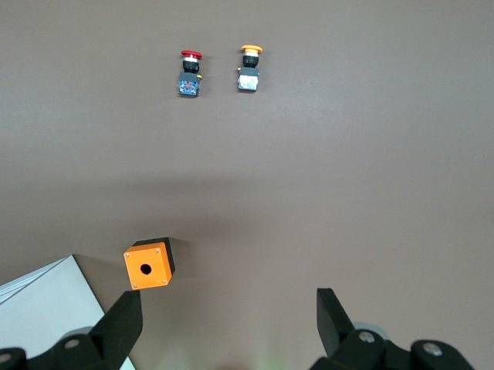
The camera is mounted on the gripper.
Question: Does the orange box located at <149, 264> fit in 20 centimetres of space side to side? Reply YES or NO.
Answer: YES

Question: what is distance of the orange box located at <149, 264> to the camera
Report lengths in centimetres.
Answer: ~57 centimetres

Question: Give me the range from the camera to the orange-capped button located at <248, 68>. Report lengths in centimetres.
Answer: ~54 centimetres

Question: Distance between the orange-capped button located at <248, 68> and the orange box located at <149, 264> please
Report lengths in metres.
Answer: ~0.41 metres

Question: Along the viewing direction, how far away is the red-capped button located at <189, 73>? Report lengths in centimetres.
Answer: ~54 centimetres

